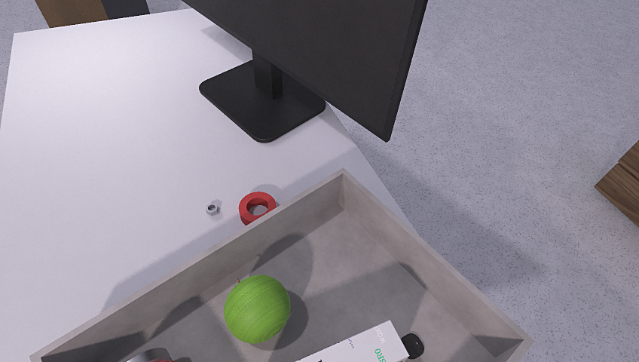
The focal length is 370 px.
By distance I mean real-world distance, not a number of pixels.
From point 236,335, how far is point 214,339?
0.173ft

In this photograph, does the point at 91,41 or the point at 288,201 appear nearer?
the point at 288,201

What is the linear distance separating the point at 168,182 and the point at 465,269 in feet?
3.727

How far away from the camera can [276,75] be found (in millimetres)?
680

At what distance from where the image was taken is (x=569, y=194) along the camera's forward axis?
5.265ft

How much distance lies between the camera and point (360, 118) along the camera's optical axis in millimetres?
532

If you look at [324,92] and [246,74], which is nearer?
[324,92]

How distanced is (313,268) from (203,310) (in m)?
0.149

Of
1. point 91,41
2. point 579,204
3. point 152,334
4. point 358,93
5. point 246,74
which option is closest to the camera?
point 152,334

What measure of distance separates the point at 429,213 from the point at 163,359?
128.2 cm

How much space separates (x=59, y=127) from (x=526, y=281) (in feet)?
4.795

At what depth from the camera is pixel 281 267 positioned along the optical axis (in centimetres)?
49.6

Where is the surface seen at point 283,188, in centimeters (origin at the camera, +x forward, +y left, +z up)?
(58.6, 5.7, -1.3)

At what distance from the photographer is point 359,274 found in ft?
1.624

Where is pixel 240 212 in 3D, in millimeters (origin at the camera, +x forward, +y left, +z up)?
(531, 114, -45)

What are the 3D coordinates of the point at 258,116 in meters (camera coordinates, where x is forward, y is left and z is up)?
(0.679, 0.114, 0.119)

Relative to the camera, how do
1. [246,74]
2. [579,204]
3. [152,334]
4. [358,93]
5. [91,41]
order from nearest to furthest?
1. [152,334]
2. [358,93]
3. [246,74]
4. [91,41]
5. [579,204]

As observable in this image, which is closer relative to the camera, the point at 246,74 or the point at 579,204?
the point at 246,74

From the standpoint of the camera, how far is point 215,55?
0.817 meters

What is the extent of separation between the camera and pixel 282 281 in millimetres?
483

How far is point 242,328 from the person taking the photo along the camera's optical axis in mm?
387

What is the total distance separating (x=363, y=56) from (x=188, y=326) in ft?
1.299

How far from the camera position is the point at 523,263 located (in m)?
1.375
